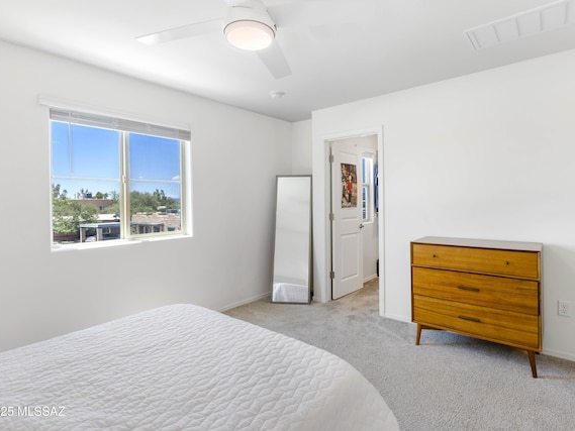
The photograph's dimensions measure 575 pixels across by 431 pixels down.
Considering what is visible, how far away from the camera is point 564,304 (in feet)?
7.98

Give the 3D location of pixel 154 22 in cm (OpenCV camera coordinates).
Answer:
(-81, -118, 201)

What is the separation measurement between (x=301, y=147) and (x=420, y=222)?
6.65 feet

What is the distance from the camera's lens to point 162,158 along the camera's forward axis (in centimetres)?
336

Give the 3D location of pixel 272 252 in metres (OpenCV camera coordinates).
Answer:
(-0.20, 0.50, 4.35)

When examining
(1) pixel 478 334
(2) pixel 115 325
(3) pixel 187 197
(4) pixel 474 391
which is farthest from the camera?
(3) pixel 187 197

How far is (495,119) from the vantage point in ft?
8.91

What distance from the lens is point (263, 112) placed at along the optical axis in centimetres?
409

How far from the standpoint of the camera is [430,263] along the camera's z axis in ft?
8.72

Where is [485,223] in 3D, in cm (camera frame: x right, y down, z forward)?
(175, 7, 280)

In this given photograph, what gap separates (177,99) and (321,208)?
200cm

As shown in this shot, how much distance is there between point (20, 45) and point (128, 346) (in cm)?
232

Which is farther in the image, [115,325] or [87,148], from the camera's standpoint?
[87,148]

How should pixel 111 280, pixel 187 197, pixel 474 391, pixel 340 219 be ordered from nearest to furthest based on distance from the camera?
pixel 474 391
pixel 111 280
pixel 187 197
pixel 340 219

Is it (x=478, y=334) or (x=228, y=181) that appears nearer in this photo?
(x=478, y=334)

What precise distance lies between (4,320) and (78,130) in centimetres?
152

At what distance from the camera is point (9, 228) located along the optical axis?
7.76 feet

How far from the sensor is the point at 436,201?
308 centimetres

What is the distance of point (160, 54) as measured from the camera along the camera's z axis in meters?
2.45

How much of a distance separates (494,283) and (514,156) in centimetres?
109

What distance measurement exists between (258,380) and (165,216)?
101 inches

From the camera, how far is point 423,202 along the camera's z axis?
3161mm

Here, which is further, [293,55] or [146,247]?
[146,247]
